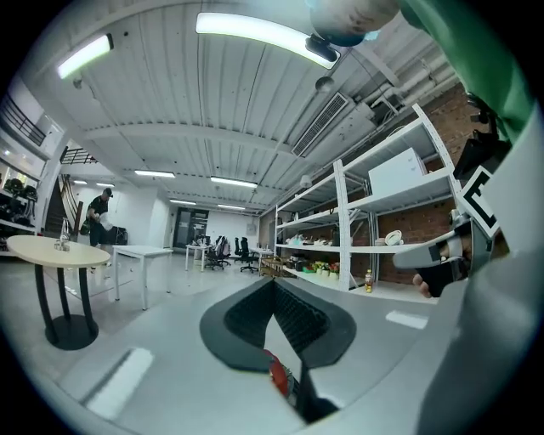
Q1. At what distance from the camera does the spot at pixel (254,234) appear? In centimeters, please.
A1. roughly 650.0 cm

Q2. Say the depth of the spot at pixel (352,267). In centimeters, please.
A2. roughly 161.6 cm

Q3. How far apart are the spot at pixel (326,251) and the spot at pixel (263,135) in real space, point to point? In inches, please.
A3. roughly 93.6 in

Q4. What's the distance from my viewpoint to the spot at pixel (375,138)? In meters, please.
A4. roughly 1.349 m

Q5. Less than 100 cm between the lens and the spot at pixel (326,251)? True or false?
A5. false

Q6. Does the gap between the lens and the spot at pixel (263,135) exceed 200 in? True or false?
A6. false

